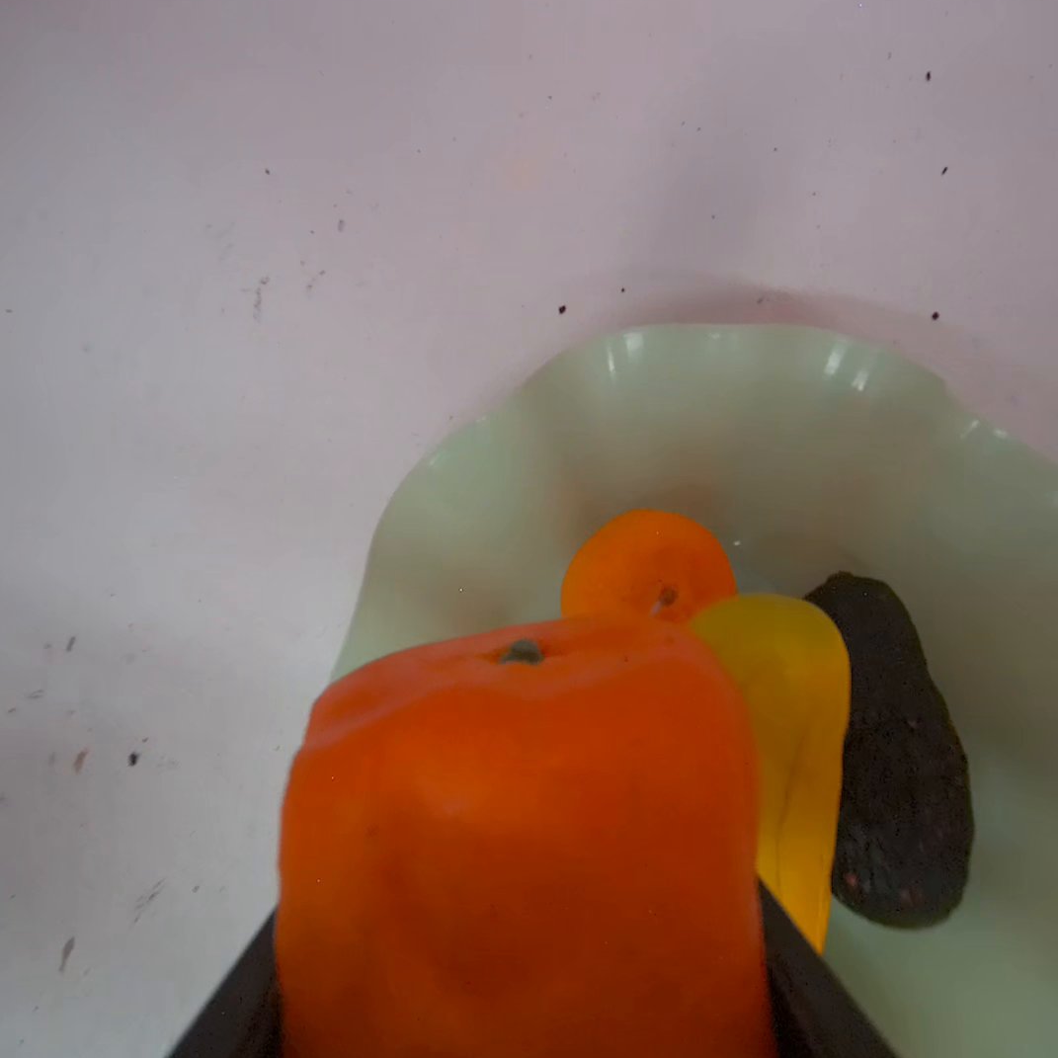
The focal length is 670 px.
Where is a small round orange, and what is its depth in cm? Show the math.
Position in the image: (648, 565)
Opposite edges: (572, 561), (731, 569)
Apparent span = sqrt((731 - 572)^2 + (569 - 561)^2) = 159 px
True span ≈ 5.2 cm
Depth = focal length * true span / apparent span = 670 * 5.2 / 159 = 21.9 cm
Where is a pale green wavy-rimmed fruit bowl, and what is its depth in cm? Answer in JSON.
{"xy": [780, 434], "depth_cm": 21.6}
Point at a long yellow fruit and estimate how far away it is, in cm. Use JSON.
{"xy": [773, 639], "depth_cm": 17.1}
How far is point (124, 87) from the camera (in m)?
0.36
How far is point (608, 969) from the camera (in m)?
0.07
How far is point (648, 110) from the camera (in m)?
0.31
